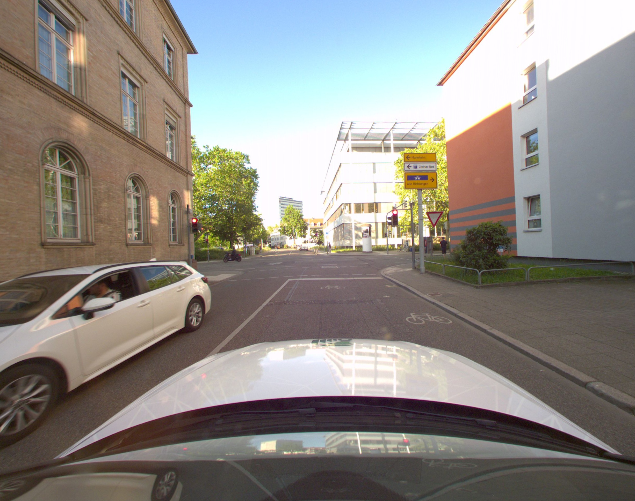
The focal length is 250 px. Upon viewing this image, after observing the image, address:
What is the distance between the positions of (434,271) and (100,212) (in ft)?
40.8

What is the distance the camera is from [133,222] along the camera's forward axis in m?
10.5

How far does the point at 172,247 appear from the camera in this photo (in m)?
13.1

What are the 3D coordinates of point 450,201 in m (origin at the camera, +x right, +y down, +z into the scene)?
(9.05, -3.30, 16.44)

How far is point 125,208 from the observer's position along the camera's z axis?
9.70 metres

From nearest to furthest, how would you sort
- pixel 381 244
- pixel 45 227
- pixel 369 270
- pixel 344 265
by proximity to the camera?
pixel 45 227
pixel 369 270
pixel 344 265
pixel 381 244

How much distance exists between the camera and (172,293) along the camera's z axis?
14.6ft

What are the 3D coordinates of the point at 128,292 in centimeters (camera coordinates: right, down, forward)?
(-288, 63, 403)

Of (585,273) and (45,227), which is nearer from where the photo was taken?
(45,227)

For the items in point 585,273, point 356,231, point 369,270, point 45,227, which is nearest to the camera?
point 45,227

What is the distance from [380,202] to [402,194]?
53.0 ft

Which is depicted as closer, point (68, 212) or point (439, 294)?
point (439, 294)

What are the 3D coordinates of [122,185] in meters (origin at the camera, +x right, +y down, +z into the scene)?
(-7.15, -2.38, 9.59)

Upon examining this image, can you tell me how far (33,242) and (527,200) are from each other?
56.2ft

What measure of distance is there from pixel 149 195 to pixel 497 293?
44.0 feet

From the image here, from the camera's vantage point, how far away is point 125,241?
31.8ft

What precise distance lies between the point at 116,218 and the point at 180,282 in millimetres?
6560

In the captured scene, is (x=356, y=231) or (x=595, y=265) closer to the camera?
(x=595, y=265)

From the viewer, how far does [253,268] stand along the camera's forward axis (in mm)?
18422

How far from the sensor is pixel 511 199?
37.7ft

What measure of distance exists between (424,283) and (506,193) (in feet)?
24.2

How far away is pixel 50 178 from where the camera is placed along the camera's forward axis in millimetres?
7298

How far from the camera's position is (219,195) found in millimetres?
30585
